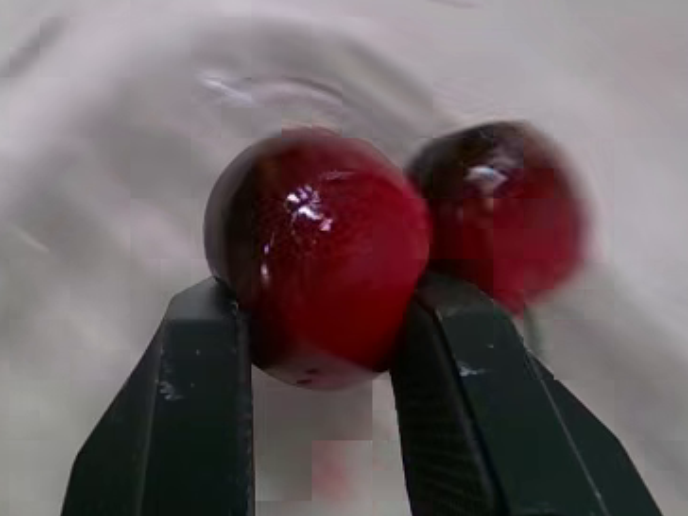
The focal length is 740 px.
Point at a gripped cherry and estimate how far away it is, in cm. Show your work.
Location: (316, 227)
Edge pixels: (264, 367), (353, 140)
Span in the image = √((353 - 264)² + (367 - 140)²) = 244 px
Actual span ≈ 2.8 cm
Distance = focal length × actual span / span in the image = 740 × 2.8 / 244 = 8.5 cm
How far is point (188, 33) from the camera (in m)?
0.128
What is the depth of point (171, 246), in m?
0.125
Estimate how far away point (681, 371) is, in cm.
12.7
